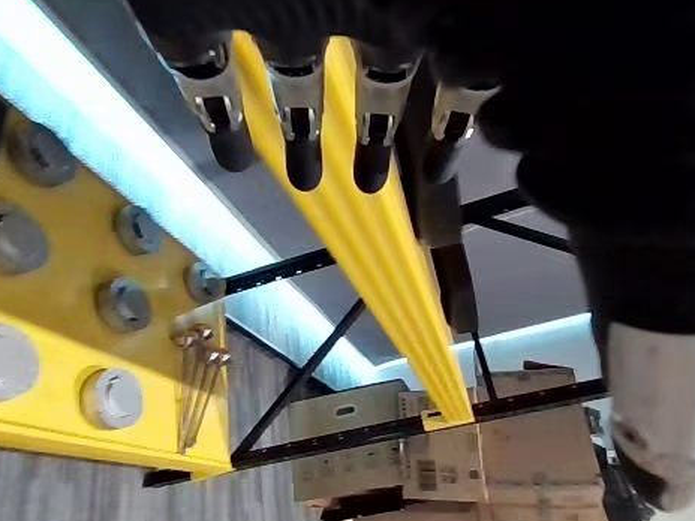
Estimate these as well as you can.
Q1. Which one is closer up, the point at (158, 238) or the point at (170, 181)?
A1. The point at (158, 238).

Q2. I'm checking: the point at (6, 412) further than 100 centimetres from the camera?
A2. No.

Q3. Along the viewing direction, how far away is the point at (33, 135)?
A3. ~61.8 centimetres.

